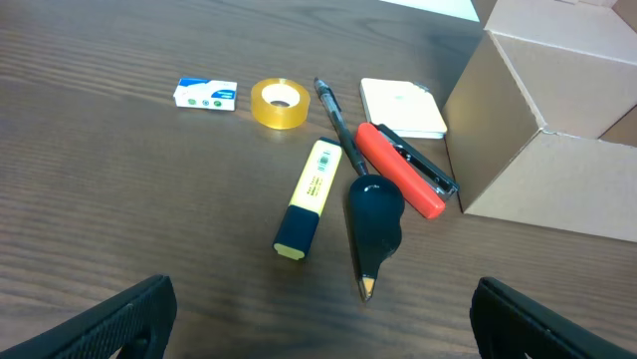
Question: Where is the yellow tape roll @ column 280, row 96 vertically in the frame compared to the yellow highlighter @ column 293, row 240, up or down?
Answer: Up

Question: The black pen @ column 325, row 95 doesn't move. Which direction in the frame, up or down, does the yellow highlighter @ column 293, row 240 have to travel to reach it?
Answer: Up

Question: Imagine someone sliding the white eraser @ column 200, row 93 over to the black pen @ column 325, row 95. Right or left, in the image?
Answer: Right

